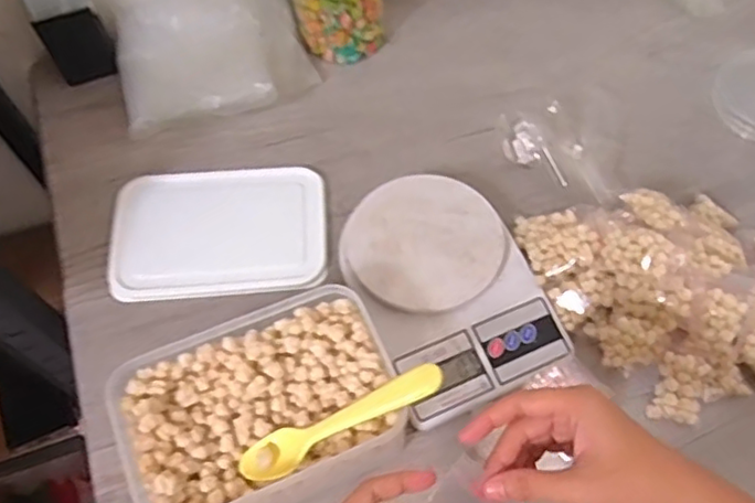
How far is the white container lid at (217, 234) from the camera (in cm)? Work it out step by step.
Opposite edges: (109, 240), (328, 227)
True size across the line of sight: about 19.7 cm
Apparent size = sqrt((328 - 109)^2 + (240 - 227)^2) = 219 px
Focal length: about 680 px
Depth = focal length * true size / apparent size = 680 * 19.7 / 219 = 61.2 cm
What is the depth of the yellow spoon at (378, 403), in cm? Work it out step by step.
Opposite edges: (241, 475), (439, 365)
True size across the line of sight: about 15.6 cm
Apparent size = sqrt((439 - 241)^2 + (475 - 365)^2) = 227 px
Depth = focal length * true size / apparent size = 680 * 15.6 / 227 = 46.7 cm
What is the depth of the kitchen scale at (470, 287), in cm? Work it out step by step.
Opposite edges: (387, 181), (495, 398)
True size across the line of sight: about 20.9 cm
Apparent size = sqrt((495 - 387)^2 + (398 - 181)^2) = 242 px
Depth = focal length * true size / apparent size = 680 * 20.9 / 242 = 58.7 cm
